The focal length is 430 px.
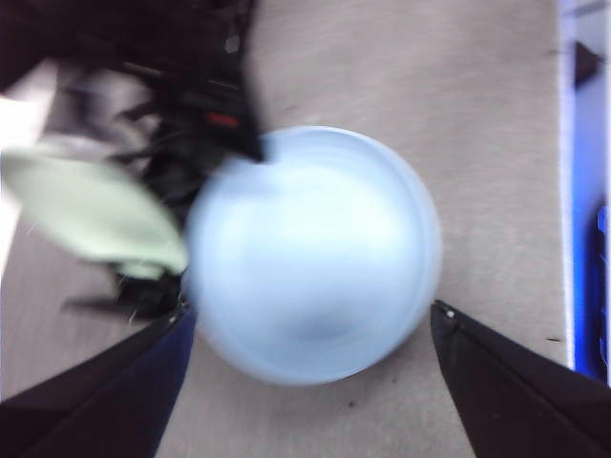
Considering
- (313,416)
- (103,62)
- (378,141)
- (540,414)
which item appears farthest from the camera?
(378,141)

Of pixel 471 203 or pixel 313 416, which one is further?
pixel 313 416

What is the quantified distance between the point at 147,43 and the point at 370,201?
6.43 inches

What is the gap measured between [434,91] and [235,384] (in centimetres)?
32.3

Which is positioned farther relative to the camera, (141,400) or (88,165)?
(88,165)

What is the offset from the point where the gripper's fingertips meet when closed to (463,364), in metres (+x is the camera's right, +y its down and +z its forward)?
(0.038, 0.007, -0.023)

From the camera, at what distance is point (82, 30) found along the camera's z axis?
0.214m

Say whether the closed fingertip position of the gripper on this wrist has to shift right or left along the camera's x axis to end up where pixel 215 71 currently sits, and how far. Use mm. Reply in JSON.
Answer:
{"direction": "left", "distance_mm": 53}

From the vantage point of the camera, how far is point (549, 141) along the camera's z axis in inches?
12.59

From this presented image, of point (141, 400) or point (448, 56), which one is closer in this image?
point (141, 400)

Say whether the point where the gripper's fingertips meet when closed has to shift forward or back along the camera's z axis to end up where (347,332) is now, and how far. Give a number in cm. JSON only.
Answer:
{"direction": "forward", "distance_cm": 14.9}

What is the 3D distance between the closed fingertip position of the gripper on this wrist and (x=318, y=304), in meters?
0.164

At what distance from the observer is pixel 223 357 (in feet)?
1.397

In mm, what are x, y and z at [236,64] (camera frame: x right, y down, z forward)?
(-42, -91, 238)

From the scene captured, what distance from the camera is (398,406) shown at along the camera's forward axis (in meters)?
0.330

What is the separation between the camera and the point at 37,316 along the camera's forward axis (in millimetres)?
601

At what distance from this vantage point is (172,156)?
1.474 ft

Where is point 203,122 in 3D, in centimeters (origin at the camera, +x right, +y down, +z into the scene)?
(-6.6, -6.5, 26.2)

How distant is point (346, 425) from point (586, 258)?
0.216 metres

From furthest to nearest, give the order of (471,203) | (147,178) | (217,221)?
(147,178) → (471,203) → (217,221)

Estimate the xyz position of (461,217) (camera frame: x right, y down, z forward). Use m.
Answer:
(0.116, -0.010, 0.340)

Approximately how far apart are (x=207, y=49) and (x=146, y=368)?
186mm

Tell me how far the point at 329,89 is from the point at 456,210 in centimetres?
18.3

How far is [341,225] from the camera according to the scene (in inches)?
11.91

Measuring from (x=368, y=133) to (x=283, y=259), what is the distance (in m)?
0.162

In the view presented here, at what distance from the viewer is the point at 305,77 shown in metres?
0.454

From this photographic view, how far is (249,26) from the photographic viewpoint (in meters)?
0.516
